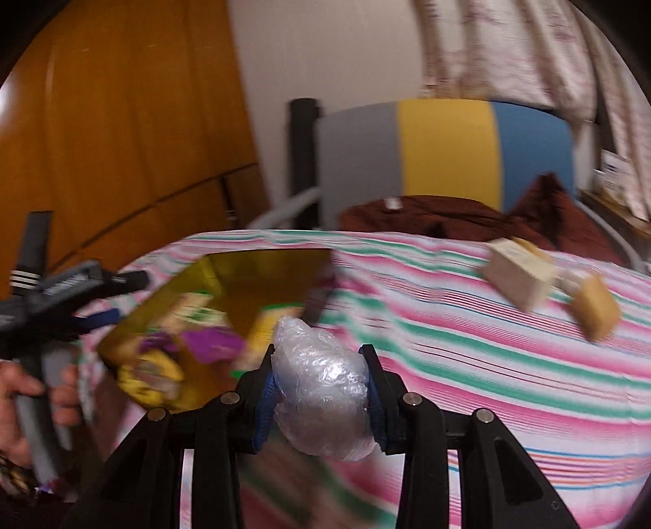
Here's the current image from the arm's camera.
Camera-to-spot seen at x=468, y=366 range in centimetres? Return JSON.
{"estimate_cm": 19.2}
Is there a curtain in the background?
Yes, there is
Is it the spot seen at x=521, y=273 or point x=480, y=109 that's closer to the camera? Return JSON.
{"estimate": "spot seen at x=521, y=273"}
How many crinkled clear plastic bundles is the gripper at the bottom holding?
It is holding one.
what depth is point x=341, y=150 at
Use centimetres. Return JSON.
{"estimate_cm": 93.9}
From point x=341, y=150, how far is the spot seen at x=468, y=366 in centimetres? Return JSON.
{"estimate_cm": 98.3}
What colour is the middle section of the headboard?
Yellow
